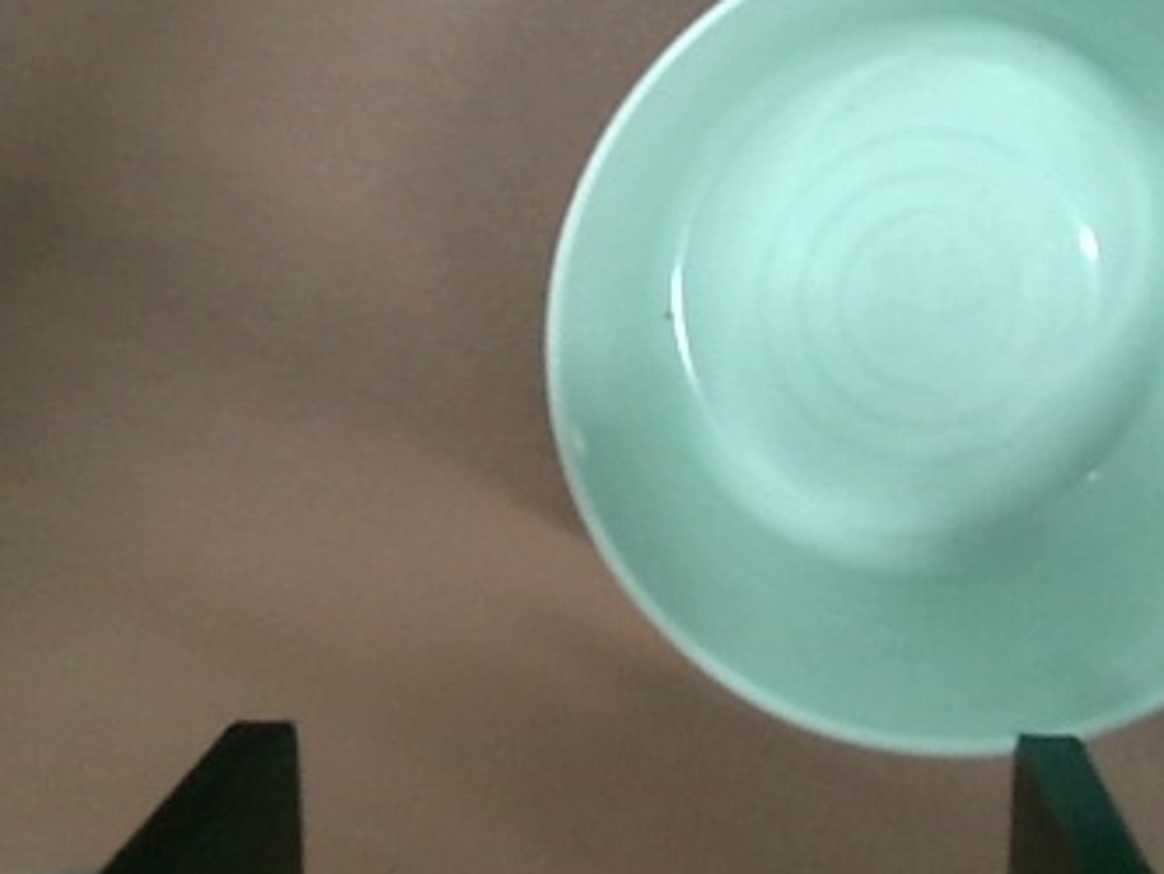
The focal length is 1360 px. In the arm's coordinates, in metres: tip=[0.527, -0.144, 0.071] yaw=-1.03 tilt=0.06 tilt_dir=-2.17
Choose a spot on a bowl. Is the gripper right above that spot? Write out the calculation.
Bowl: pixel (980, 368)
Where the gripper would land: (672, 596)
Offset right in the image ≈ 0.055 m
Offset up in the image ≈ 0.041 m
Image right, in the arm's axes = (cos(yaw), sin(yaw)) = (cos(-1.03), sin(-1.03)) = (0.515, -0.857)
Image up, in the arm's axes = (-sin(yaw), cos(yaw)) = (0.857, 0.515)
Move = offset right × image right + offset up × image up = 0.055 × (0.515, -0.857) + 0.041 × (0.857, 0.515) = (0.063, -0.026) m
Target = tip + move = (0.527, -0.144) + (0.063, -0.026) = (0.590, -0.170) m
Length of the move = √(0.063² + (-0.026)²) = 0.068 m
Lined up (within 0.02 m)? 0.068 ≥ 0.02, so no
